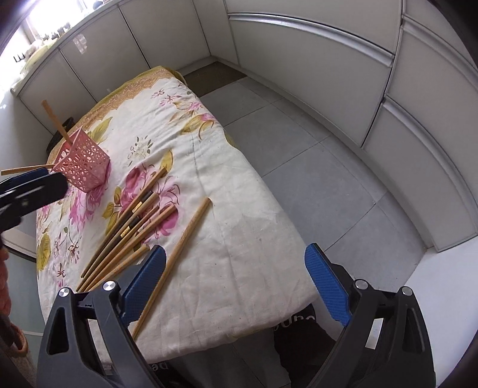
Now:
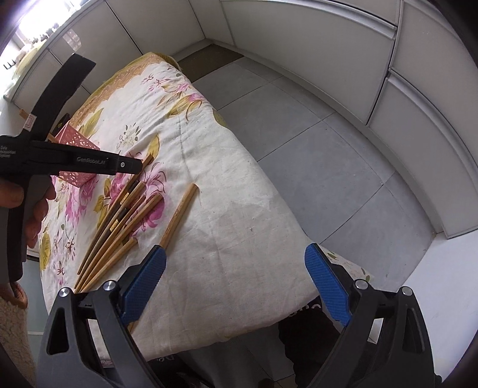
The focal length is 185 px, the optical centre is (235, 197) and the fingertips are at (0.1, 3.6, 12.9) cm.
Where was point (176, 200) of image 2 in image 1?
[190, 211]
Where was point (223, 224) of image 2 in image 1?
[235, 234]
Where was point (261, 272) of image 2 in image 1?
[268, 276]
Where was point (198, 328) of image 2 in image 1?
[208, 329]
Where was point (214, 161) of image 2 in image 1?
[226, 178]
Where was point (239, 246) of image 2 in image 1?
[249, 254]
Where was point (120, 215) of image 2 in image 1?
[132, 222]
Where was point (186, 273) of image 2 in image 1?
[198, 278]
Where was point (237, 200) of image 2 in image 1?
[247, 213]
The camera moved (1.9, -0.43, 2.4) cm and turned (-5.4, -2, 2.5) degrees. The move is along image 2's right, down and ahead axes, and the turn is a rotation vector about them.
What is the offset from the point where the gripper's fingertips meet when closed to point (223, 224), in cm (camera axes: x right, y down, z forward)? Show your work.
Match in image 1: (235, 234)
Lens distortion: small
Without the rotation = (235, 234) rotated by (5.4, 2, -2.5) degrees = (243, 216)
Shift in x = 243 - 223 = 20 px
Pixels from centre = 243 - 235 = 8 px
Depth = (focal length * move right - pixels from centre * move ahead) / shift = (185 * 1.9 - 8 * 2.4) / 20 = (351.5 - 19.2) / 20 = 332.3 / 20 = 16.6 cm
Right of the camera = (x - centre x) * depth / focal length = (223 - 235) * 16.6 / 185 = -1.1 cm
Down from the camera = (y - centre y) * depth / focal length = (224 - 197) * 16.6 / 185 = 2.4 cm
From the fingertips = (right, down, depth) - fingertips = (-1.1, 2.4, 16.6) - (0.1, 3.6, 12.9) = (-1.2, -1.2, 3.7) cm
If I closed now, would that point be between the fingertips? no
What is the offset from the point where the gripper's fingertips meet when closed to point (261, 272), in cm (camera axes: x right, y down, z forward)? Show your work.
Match in image 1: (268, 276)
Lens distortion: too large to triangulate
Estimated depth ~ 14.8 cm
Right of the camera ~ 2.2 cm
Down from the camera ~ 6.4 cm
From the fingertips = (right, down, depth) - fingertips = (2.2, 6.4, 14.8) - (0.1, 3.6, 12.9) = (2.1, 2.8, 1.9) cm
If I closed now, would that point be between the fingertips? no
